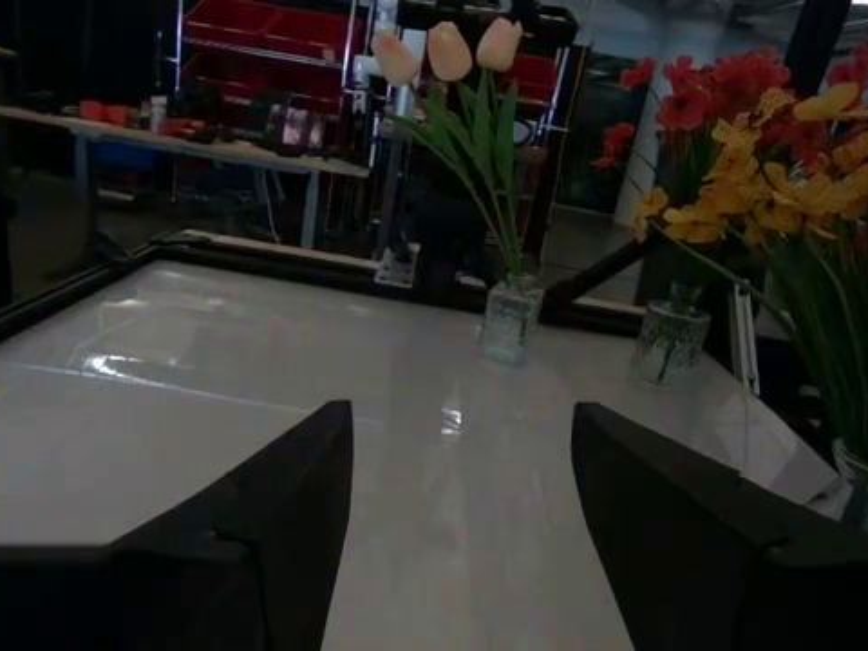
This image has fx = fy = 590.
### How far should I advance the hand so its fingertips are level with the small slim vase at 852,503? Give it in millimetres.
170 millimetres

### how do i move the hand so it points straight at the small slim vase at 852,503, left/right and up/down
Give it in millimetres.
228 millimetres to the right, 142 millimetres down

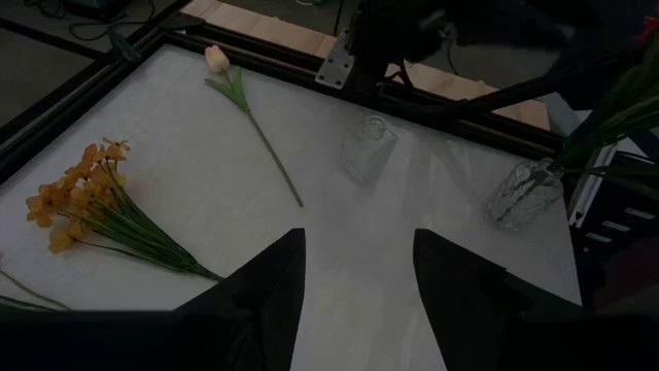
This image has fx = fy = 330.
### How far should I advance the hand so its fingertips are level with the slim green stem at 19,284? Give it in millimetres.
177 millimetres

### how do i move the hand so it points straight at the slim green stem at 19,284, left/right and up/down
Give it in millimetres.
321 millimetres to the left, 146 millimetres down

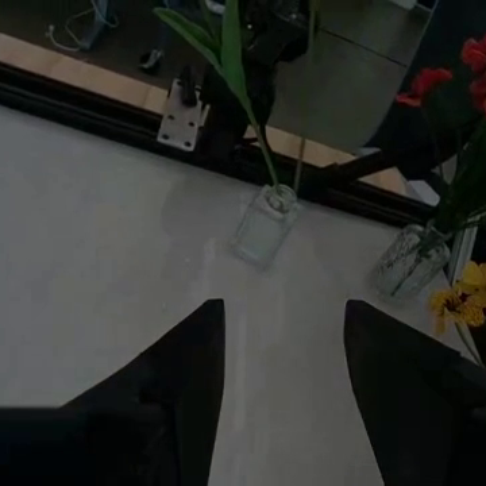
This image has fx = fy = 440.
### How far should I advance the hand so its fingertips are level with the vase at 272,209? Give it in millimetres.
371 millimetres

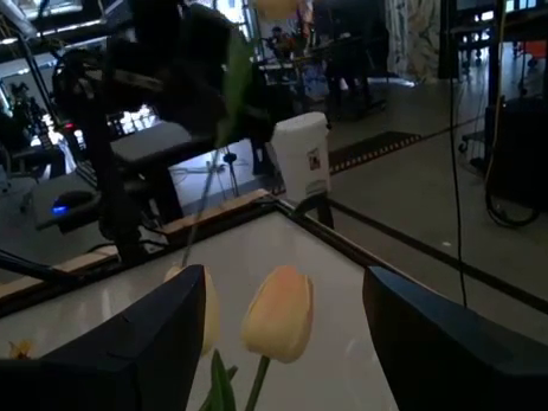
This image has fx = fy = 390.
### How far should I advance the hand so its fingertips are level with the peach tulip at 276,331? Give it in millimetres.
54 millimetres

